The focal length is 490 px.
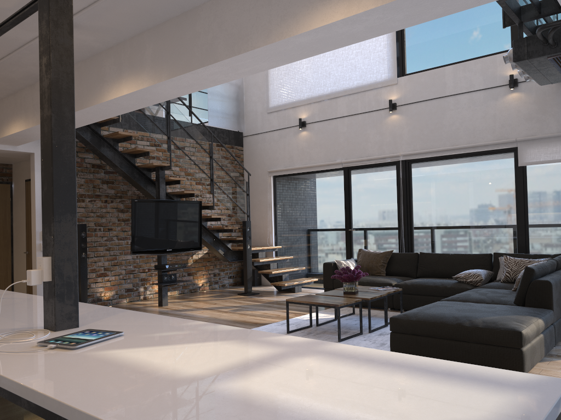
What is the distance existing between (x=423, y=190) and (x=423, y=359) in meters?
6.09

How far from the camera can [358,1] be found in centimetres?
258

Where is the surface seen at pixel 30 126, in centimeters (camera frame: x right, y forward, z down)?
(-264, 515, -96)

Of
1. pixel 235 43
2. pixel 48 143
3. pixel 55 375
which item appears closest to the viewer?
pixel 55 375

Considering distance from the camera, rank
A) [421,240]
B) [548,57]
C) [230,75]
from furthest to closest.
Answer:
1. [421,240]
2. [548,57]
3. [230,75]

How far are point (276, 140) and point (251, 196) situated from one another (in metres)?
1.18

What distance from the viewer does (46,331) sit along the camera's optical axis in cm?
192

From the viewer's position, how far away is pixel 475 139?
661cm

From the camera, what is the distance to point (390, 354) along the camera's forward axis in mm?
1446

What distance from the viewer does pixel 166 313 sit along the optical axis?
633cm

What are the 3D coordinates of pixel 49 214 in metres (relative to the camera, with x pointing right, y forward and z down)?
(-0.92, 1.94, -0.01)

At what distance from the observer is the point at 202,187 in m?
8.62

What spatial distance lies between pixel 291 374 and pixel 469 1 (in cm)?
215

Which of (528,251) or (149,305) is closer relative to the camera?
(528,251)

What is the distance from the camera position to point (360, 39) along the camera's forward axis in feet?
9.68

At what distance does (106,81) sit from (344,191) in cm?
467

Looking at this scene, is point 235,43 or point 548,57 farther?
point 548,57

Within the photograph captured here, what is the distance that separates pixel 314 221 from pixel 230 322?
3251 mm

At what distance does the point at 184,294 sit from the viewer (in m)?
8.15

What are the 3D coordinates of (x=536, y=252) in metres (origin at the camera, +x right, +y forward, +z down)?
(3.27, 6.21, 0.45)

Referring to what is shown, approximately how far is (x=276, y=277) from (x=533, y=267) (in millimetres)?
4689

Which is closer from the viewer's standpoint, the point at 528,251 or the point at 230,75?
the point at 230,75

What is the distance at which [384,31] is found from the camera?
2843 mm
